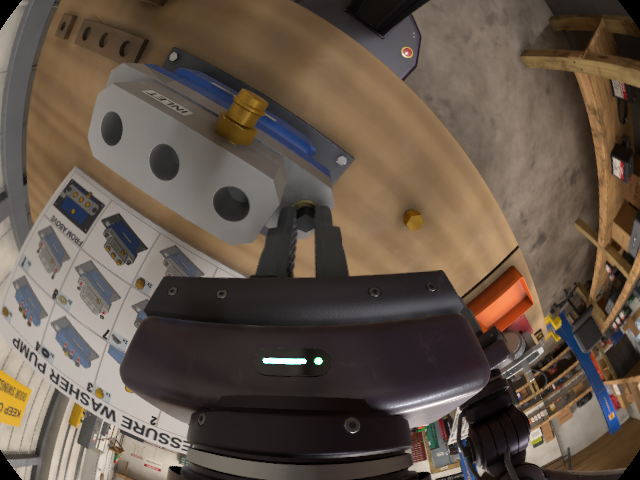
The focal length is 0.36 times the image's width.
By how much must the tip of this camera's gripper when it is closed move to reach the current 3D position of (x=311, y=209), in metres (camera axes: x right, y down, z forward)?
(0.004, -0.006, -0.003)

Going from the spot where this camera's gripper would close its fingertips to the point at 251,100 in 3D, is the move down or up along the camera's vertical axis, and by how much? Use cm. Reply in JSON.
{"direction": "up", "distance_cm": 5.6}

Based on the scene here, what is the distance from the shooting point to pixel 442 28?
0.682 meters

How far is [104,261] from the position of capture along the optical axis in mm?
217

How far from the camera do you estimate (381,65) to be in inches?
7.33

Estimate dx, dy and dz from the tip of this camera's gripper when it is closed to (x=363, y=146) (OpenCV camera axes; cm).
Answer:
(5.8, -8.8, 7.5)

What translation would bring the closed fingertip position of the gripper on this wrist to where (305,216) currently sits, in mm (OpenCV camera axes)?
(0, 0, -11)

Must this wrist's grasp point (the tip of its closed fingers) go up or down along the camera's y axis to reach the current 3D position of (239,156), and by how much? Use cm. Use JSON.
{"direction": "up", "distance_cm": 2.6}

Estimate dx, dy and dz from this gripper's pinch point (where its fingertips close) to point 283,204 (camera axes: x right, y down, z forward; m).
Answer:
(-0.016, -0.010, 0.001)

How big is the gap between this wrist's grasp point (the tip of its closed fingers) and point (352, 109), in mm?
140

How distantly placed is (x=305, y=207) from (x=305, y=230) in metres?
0.016

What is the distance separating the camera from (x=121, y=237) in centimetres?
24.0

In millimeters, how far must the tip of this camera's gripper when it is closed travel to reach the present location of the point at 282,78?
155

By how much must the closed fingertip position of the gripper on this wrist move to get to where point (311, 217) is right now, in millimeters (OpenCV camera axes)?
(4, 0, -10)

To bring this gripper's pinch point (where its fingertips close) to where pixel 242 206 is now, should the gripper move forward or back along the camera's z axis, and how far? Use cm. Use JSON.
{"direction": "back", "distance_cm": 2.6}

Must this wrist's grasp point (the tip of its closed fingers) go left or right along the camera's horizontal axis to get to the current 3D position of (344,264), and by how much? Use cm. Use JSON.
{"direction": "right", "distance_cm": 2.1}

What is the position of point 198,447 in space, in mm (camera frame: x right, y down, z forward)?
(-27, 47, 32)

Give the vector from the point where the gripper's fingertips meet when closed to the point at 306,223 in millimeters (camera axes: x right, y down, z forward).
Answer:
(1, 4, -8)
